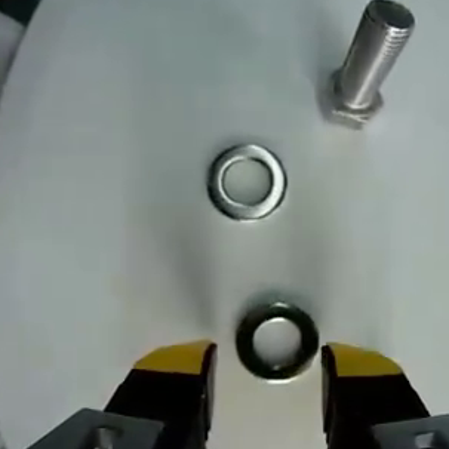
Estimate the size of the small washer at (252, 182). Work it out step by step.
True size ≈ 3.4 cm
Edges: (208, 182), (285, 182)
Size in the image = 285 − 208 = 77 px
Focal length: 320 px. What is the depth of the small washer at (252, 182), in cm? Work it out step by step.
Depth = focal length × true size ÷ size in the image = 320 × 3.4 ÷ 77 = 14.1 cm
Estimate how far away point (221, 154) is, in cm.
14.2
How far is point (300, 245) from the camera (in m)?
0.13
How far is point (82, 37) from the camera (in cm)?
16.5
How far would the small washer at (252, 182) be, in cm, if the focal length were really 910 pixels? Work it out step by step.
Depth = focal length × true size ÷ size in the image = 910 × 3.4 ÷ 77 = 40.2 cm
